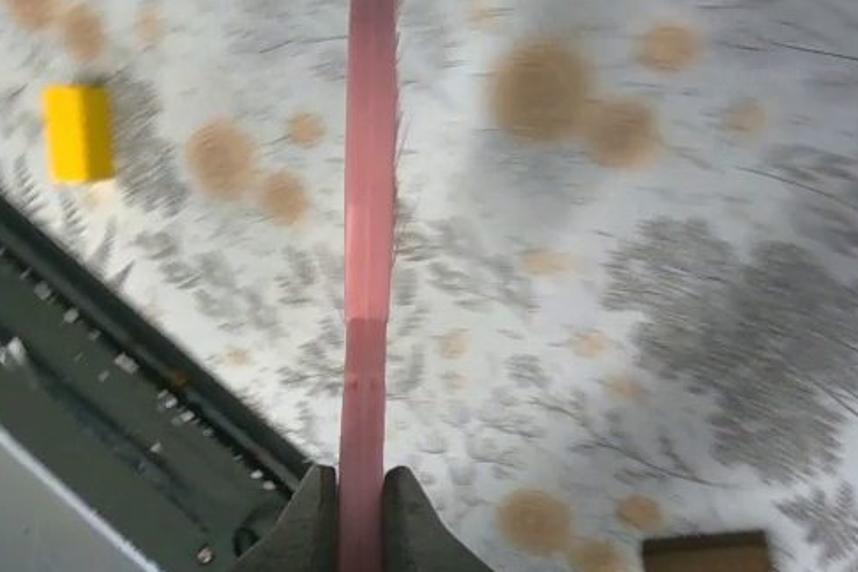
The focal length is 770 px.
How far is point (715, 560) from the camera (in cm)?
37.3
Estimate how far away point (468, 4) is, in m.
0.344
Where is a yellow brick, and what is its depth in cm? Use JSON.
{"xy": [80, 124], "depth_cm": 41.0}
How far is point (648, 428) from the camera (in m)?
0.378
